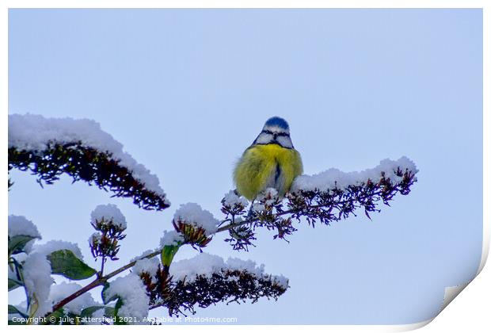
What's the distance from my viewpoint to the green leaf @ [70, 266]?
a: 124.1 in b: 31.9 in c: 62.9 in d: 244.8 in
b

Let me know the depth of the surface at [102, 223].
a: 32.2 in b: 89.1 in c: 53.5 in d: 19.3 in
a

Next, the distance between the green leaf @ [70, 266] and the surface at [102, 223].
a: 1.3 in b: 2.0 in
b

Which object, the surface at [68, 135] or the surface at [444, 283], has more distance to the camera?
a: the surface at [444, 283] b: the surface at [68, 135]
a

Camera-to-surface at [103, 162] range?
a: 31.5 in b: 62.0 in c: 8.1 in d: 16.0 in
a

